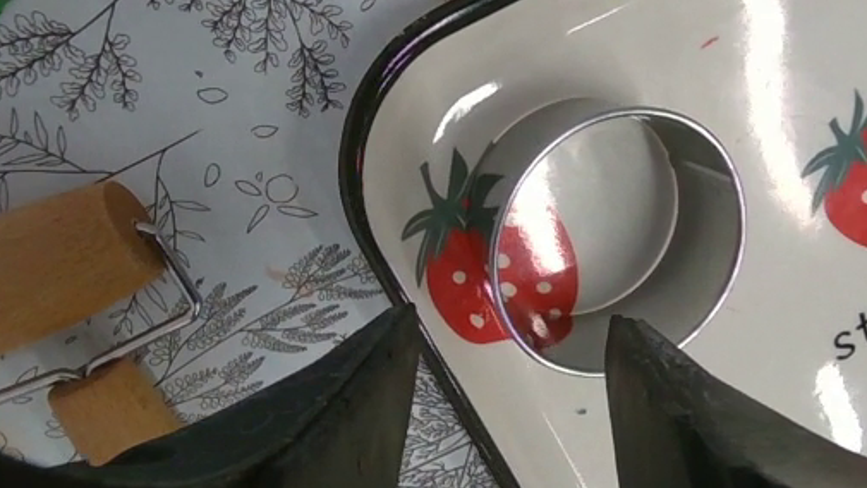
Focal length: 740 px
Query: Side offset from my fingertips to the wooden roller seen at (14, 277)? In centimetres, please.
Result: 10.8 centimetres left.
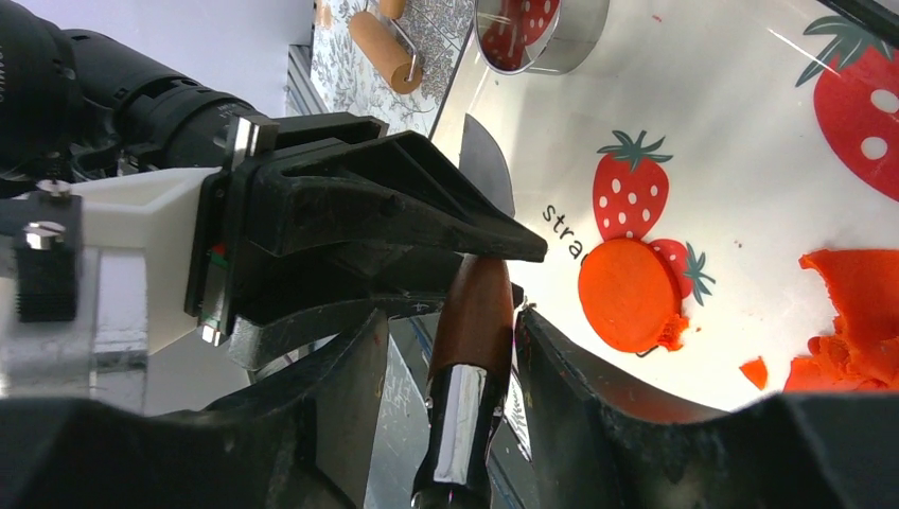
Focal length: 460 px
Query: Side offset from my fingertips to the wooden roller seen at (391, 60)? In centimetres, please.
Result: 5.3 centimetres left.
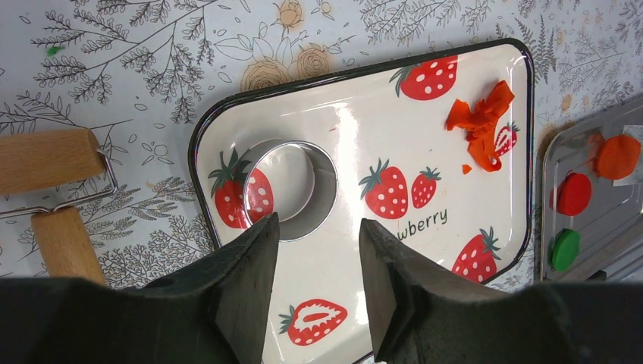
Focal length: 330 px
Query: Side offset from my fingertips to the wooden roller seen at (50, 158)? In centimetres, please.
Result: 13.8 centimetres left.
